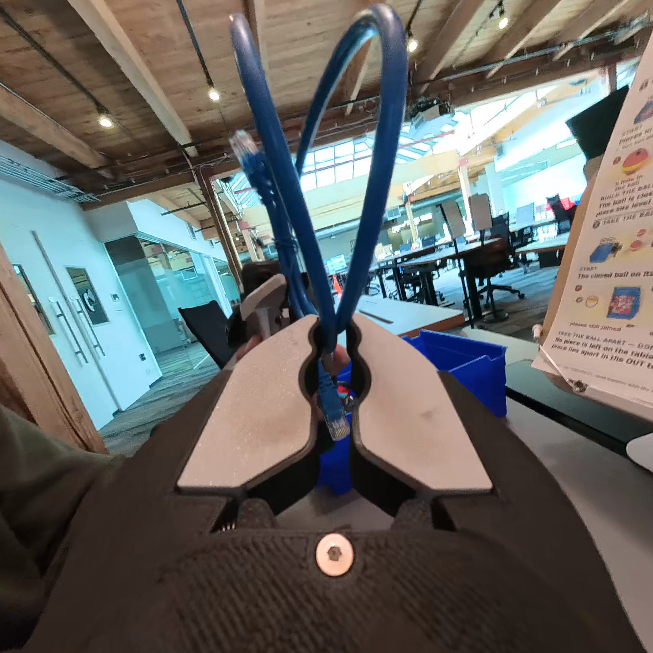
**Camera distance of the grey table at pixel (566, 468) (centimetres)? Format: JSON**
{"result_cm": 31.3}

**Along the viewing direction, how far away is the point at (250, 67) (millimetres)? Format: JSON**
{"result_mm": 88}

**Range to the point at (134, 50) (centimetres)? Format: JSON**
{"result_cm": 300.9}

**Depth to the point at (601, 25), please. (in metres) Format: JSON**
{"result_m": 5.051}

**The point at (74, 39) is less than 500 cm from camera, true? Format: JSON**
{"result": true}

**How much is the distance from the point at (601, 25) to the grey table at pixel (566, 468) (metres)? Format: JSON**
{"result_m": 8.010}

